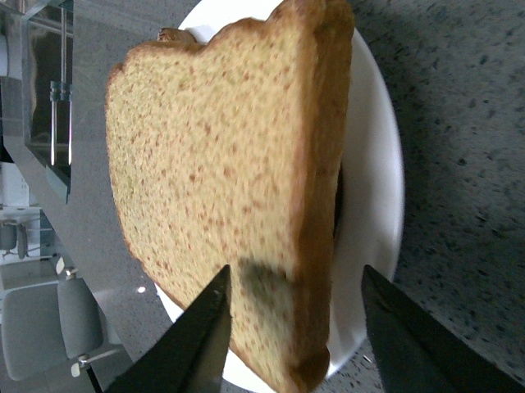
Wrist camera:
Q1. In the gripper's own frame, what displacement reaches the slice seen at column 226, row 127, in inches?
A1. Left by 0.8 in / up by 1.5 in / forward by 1.1 in

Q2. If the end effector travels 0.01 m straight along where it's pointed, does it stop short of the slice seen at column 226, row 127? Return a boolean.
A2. True

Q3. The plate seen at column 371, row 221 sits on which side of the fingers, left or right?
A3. Right

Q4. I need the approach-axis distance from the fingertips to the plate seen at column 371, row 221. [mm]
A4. Approx. 12 mm

